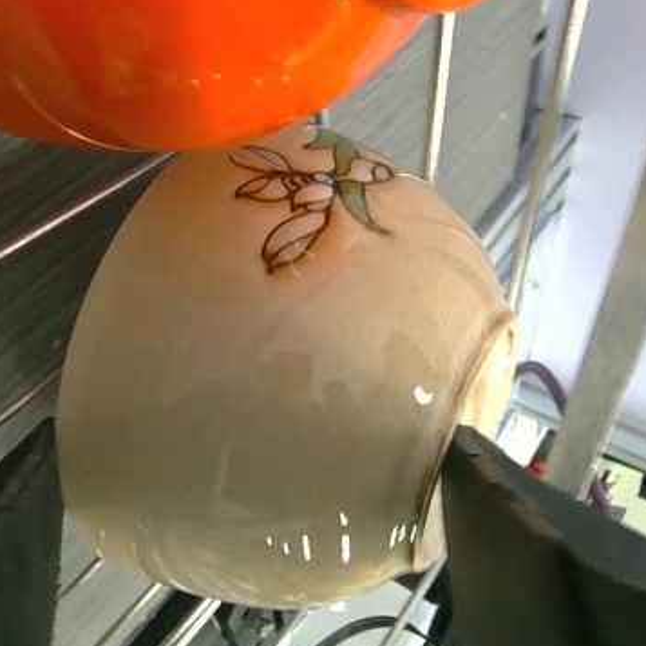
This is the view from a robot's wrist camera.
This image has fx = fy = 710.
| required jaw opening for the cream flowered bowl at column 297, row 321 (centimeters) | 7.0 |
